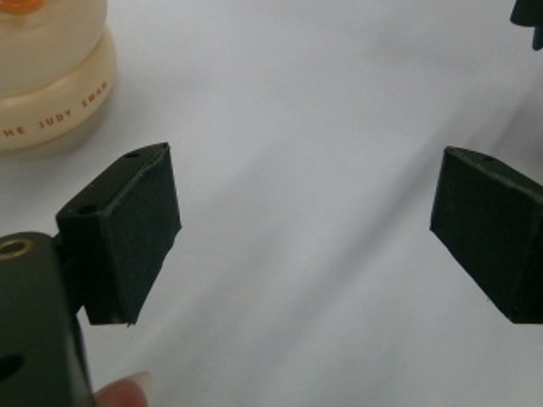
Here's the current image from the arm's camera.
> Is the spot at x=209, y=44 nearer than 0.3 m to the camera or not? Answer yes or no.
yes
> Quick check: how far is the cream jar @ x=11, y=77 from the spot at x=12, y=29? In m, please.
That's roughly 0.019 m.
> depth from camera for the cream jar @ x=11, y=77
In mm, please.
Somewhere near 137 mm.
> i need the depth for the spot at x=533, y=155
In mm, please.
The depth is 268 mm.
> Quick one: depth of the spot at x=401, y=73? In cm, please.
27.2 cm.
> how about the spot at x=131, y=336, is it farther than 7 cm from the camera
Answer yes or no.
yes
